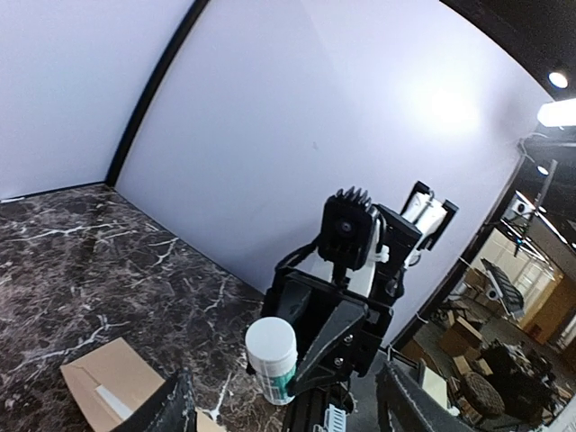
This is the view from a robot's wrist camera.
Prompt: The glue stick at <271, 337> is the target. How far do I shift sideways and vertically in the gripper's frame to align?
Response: 0.3 in to the left / 0.8 in down

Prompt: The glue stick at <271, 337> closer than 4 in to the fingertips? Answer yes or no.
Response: yes

